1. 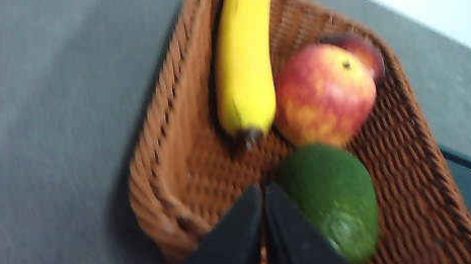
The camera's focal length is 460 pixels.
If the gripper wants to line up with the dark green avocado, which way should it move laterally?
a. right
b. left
a
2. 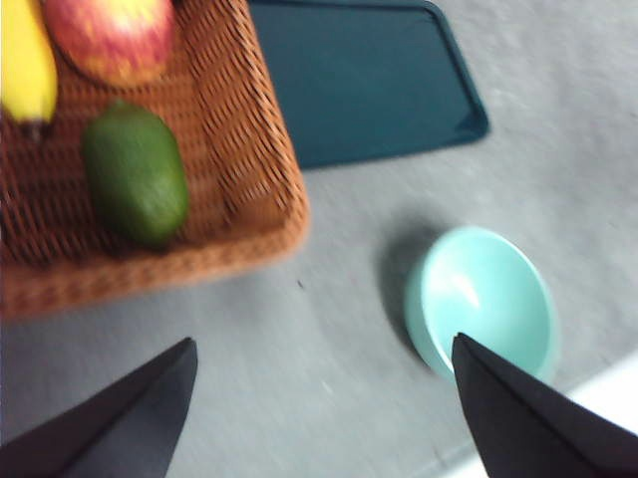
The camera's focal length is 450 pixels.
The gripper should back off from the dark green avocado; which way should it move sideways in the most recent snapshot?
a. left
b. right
b
